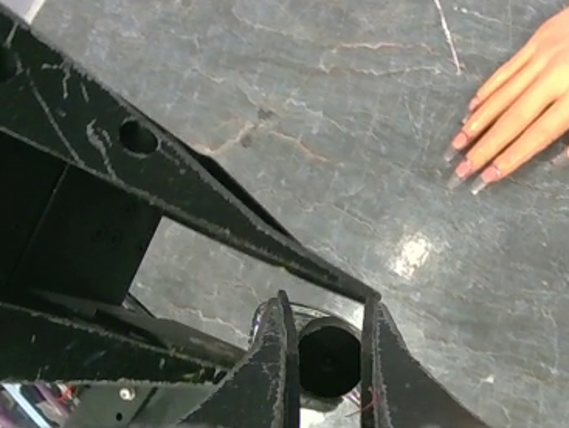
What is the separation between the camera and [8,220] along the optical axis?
15.1 cm

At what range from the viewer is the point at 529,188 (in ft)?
1.312

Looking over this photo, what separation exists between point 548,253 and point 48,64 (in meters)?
0.345

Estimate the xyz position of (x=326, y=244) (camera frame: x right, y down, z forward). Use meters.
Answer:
(0.032, 0.023, 0.452)

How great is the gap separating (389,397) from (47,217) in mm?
108

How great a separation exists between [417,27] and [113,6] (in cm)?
29.2

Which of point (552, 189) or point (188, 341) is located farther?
point (552, 189)

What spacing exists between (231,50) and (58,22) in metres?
0.199

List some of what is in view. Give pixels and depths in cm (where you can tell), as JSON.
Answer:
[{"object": "dark round cap", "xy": [327, 363]}, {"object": "nails", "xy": [487, 174], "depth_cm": 39.4}]

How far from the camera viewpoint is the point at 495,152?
15.60 inches

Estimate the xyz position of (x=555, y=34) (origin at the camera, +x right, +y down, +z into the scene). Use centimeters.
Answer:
(17.9, -11.9, 38.7)

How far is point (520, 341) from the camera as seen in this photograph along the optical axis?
38.3cm

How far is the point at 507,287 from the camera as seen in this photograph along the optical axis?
0.393 metres

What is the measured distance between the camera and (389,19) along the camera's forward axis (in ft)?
1.532

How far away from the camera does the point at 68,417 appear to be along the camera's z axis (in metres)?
0.504

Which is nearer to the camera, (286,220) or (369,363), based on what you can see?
(369,363)

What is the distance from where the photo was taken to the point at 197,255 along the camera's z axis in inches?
19.47

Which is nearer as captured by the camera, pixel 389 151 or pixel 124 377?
pixel 124 377
